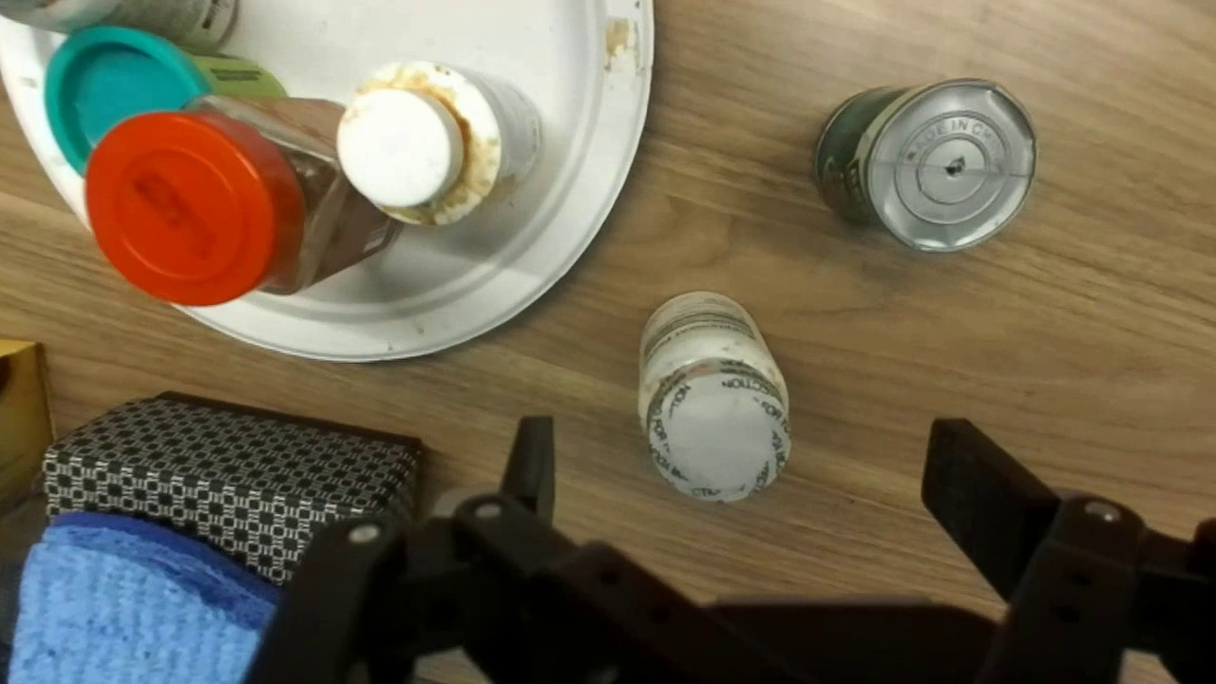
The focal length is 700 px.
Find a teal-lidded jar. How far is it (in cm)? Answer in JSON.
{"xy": [124, 74], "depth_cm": 20.0}
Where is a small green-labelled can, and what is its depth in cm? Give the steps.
Pixel: (926, 150)
Opposite edges: (917, 88), (934, 251)
Span in the image = √((934 − 917)² + (251 − 88)²) = 164 px
Physical span ≈ 4.4 cm
Distance = focal length × physical span ÷ span in the image = 700 × 4.4 ÷ 164 = 18.8 cm
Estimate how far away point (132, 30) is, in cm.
19.2
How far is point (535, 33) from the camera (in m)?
0.234
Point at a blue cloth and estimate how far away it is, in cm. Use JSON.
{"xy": [145, 611], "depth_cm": 22.1}
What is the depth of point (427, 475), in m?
0.296
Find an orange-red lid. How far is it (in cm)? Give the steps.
Pixel: (192, 186)
Opposite edges: (195, 113), (195, 305)
Span in the image = 305 − 113 = 192 px
Physical span ≈ 4.3 cm
Distance = focal length × physical span ÷ span in the image = 700 × 4.3 ÷ 192 = 15.7 cm
